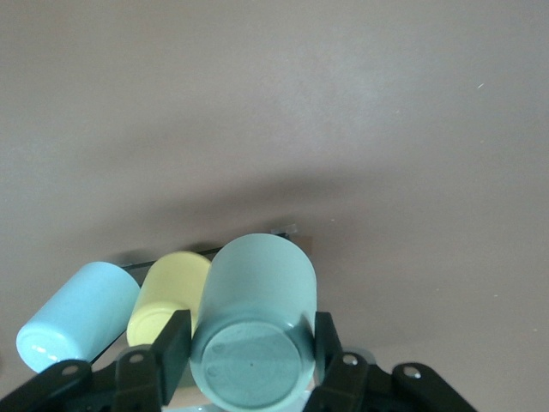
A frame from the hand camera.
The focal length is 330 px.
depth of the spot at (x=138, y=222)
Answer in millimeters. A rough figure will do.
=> 401
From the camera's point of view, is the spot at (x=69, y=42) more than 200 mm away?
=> Yes
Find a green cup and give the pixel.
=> (x=257, y=326)
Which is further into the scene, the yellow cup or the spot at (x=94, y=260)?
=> spot at (x=94, y=260)
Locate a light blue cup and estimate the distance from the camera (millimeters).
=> (x=77, y=313), 272 mm
